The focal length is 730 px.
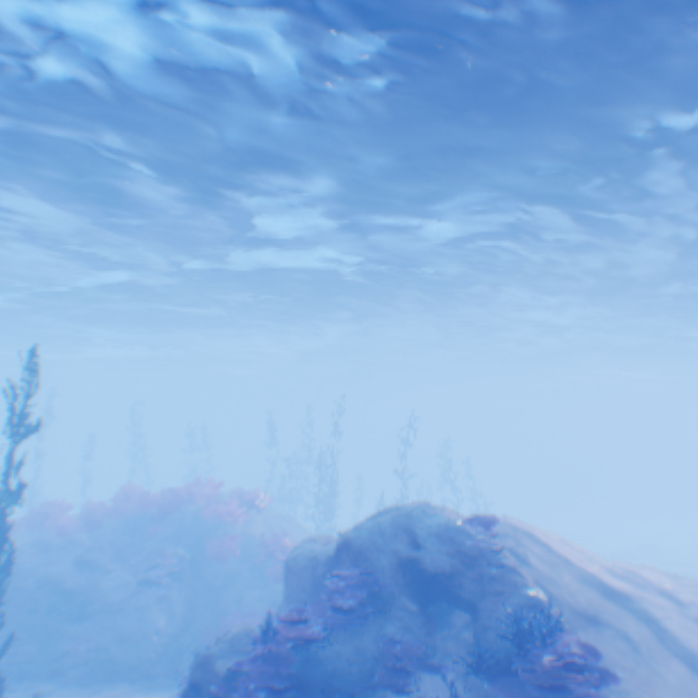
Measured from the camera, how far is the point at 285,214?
73.8 ft

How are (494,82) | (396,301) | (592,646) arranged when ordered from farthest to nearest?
(396,301), (494,82), (592,646)

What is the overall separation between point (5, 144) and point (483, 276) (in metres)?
17.7

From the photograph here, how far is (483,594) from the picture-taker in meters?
11.4

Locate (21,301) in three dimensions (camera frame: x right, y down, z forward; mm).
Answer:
(-16285, -2614, 38753)

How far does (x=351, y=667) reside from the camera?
1098 centimetres

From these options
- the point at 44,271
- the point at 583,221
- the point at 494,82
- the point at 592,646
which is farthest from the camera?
the point at 44,271

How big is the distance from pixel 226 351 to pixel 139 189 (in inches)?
1394

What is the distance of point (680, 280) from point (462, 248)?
33.1 feet

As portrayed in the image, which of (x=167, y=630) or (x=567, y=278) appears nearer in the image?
(x=167, y=630)

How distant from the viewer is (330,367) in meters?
64.5

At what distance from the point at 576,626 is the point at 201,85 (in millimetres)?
12010

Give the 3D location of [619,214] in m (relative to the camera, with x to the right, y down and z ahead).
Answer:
(8.15, -4.06, 20.79)

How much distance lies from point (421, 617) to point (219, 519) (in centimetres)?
1345

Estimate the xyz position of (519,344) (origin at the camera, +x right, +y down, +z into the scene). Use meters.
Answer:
(11.46, -0.44, 47.36)

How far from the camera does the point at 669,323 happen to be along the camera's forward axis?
38023 mm

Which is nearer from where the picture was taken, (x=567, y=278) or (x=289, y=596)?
(x=289, y=596)

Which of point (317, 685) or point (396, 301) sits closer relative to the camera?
point (317, 685)

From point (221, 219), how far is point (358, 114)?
29.5ft

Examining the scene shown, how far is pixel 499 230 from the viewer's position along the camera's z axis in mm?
22979

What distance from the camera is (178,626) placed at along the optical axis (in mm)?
20617

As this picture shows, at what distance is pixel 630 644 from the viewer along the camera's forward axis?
1118 centimetres

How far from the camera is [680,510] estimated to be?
75.4m
